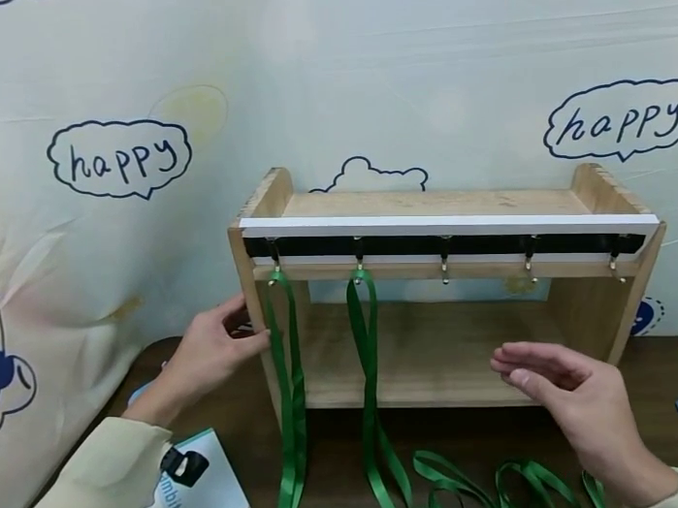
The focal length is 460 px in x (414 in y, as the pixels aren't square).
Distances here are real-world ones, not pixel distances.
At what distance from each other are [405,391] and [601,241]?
0.30 metres

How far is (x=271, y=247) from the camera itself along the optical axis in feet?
1.42

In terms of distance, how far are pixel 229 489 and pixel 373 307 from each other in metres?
0.34

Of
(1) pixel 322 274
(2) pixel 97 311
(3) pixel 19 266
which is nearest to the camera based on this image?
(1) pixel 322 274

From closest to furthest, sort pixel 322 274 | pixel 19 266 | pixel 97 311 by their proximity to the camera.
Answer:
pixel 322 274, pixel 19 266, pixel 97 311

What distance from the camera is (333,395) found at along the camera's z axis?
57.6cm

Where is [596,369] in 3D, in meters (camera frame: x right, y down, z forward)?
(0.212, 0.106, 0.359)

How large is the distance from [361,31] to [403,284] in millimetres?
420

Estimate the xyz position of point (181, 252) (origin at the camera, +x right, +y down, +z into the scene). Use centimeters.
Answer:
(-24.2, -0.4, 75.1)

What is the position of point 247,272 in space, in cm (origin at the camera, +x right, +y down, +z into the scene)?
(-8.7, 1.9, 45.6)

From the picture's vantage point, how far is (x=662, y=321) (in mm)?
724

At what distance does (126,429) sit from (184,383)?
5.6 centimetres

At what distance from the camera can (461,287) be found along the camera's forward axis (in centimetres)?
71.7

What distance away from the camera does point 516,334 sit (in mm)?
649

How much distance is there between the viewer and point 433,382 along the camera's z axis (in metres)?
0.57

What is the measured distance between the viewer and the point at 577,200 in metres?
0.54

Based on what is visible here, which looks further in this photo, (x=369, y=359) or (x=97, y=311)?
(x=97, y=311)

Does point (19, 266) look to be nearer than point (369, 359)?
No

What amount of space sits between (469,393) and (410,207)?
26.5 cm

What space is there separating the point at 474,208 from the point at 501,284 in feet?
0.74

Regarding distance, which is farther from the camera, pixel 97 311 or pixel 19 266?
pixel 97 311

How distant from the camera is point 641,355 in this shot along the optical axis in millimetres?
779

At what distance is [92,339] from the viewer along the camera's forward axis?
74.2 cm
